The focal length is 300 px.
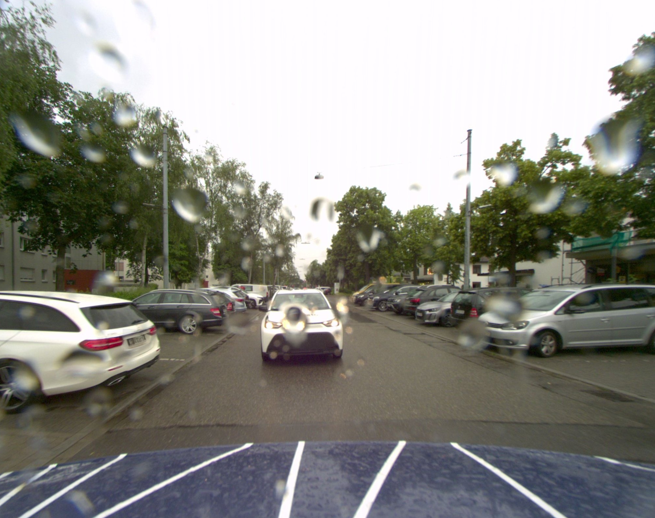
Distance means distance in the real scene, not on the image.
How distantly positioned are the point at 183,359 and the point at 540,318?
327 inches

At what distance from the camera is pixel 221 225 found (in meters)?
31.8

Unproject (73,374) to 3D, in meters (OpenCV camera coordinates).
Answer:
(-3.10, 1.40, 3.23)

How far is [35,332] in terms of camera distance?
11.0ft

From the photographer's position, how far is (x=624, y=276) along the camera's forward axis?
828 inches

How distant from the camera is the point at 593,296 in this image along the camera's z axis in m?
7.33

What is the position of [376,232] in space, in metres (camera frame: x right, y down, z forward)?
(4.97, -2.68, 32.45)

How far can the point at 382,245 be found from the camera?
33.6 m

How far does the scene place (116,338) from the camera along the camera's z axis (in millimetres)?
3812

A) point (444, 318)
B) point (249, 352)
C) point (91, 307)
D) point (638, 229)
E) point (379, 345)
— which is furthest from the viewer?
point (638, 229)

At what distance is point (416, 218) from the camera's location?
37.5 meters

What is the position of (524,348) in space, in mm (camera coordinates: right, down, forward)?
(4369, 2046, 6900)

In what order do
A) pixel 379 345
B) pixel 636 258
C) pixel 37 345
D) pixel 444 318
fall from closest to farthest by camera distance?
pixel 37 345 < pixel 379 345 < pixel 444 318 < pixel 636 258

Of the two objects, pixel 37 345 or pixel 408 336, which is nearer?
pixel 37 345

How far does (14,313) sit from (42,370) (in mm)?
917

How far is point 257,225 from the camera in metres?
37.5

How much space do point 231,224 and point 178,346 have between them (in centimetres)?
2509

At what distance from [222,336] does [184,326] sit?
1.31 m

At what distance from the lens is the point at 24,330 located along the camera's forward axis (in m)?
3.41

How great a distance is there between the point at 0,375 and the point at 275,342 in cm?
378

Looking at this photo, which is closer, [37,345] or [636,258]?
[37,345]

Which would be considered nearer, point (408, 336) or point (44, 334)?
point (44, 334)

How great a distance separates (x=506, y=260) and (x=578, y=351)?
1708cm
